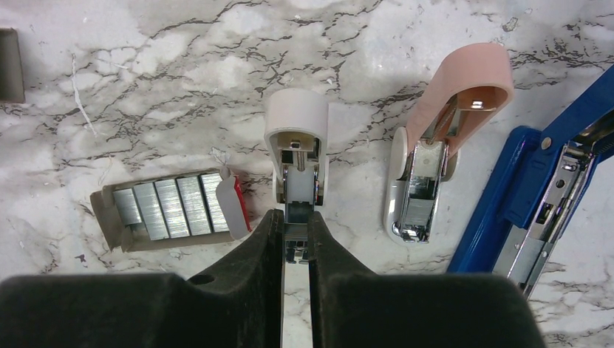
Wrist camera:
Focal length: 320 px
Please verify whether the lens is less than 2 centimetres from the point at (132, 301). (Y/N)
Answer:
N
Check: the blue stapler near (520, 183) nearer than 9 centimetres to camera? (Y/N)
Answer:
N
Please tell me the depth of the counter near (141, 72) as seen from the camera. Use centimeters. Digits only.
Answer:
17.1
